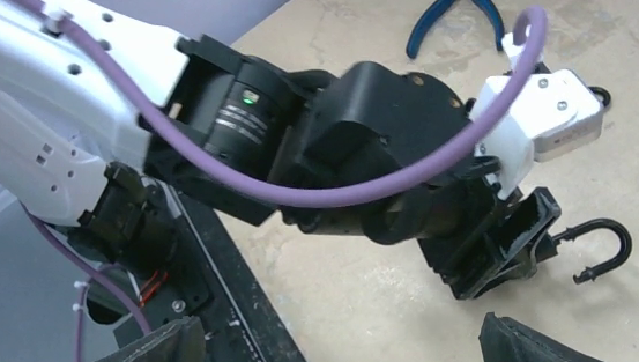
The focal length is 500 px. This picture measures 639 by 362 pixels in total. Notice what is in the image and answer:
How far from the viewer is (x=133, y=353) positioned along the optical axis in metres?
0.10

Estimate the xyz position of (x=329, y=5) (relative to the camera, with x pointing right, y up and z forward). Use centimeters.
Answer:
(1.6, 24.8, 73.2)

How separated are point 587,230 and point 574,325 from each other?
7.9 cm

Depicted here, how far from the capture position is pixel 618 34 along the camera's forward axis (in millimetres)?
526

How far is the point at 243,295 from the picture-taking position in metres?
0.53

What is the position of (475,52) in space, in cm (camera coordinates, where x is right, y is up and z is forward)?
(18.2, 14.8, 58.5)

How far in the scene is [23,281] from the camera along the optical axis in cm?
65.4

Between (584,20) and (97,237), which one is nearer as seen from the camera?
(97,237)

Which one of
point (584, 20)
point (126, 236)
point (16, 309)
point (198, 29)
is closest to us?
point (126, 236)

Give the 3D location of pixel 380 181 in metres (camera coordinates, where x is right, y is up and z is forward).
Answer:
(0.026, 0.000, 0.208)

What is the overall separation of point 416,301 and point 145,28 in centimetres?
32.1

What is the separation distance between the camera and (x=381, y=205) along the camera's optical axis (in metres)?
0.26

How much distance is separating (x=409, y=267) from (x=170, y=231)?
27.5 centimetres

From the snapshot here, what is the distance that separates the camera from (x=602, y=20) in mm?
544

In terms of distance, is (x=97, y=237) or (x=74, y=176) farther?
(x=97, y=237)

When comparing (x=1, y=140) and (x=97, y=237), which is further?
(x=97, y=237)

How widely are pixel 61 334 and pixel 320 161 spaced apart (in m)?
0.49

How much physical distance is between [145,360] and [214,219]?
1.653 ft

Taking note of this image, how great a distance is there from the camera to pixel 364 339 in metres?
0.45

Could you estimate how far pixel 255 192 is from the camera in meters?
0.22

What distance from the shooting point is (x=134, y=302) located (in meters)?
0.56

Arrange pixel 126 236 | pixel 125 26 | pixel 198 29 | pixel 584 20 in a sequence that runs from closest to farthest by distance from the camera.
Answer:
pixel 125 26
pixel 126 236
pixel 584 20
pixel 198 29

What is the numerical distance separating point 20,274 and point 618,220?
27.56 inches
